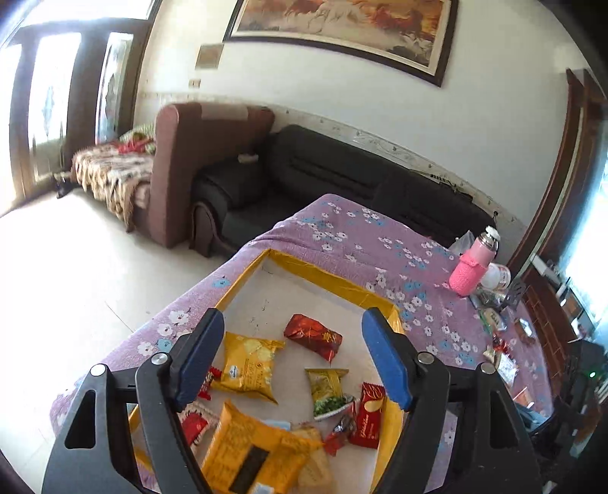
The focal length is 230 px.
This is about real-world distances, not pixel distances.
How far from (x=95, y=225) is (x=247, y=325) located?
5.976ft

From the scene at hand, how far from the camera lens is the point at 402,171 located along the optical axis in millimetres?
1419

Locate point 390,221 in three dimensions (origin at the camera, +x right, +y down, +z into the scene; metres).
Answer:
(0.320, -0.092, 0.713)

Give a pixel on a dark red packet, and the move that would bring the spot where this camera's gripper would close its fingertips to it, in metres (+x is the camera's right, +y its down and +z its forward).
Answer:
[311, 336], offset (0.022, 0.064, 0.126)

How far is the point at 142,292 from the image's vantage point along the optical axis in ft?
3.557

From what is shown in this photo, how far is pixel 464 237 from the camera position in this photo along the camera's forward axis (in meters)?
1.022

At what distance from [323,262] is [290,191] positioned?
118.0 cm

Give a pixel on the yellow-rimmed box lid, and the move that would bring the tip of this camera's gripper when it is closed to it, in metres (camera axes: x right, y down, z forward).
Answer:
(334, 282), offset (0.063, 0.014, 0.214)

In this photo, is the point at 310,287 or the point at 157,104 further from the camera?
the point at 157,104

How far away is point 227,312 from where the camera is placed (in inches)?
10.47

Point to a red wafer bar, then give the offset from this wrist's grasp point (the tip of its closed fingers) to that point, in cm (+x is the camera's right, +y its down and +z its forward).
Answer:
(367,416), offset (8.4, 15.2, 7.3)

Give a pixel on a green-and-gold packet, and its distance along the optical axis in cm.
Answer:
(326, 387), 21.8 cm

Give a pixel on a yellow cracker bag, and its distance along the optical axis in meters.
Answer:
(248, 366), 0.206 meters

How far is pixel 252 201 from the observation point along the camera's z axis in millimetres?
1365

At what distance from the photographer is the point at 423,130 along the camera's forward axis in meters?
1.361

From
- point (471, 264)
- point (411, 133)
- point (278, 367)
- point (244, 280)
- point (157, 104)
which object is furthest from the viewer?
point (157, 104)

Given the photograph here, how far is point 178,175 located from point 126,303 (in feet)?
2.456

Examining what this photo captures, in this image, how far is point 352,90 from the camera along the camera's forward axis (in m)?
1.419

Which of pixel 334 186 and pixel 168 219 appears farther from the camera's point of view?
pixel 334 186

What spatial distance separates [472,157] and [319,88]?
129.2 cm

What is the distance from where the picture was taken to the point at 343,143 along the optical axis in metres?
1.530

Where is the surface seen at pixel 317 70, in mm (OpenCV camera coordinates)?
(192, -1390, 1426)
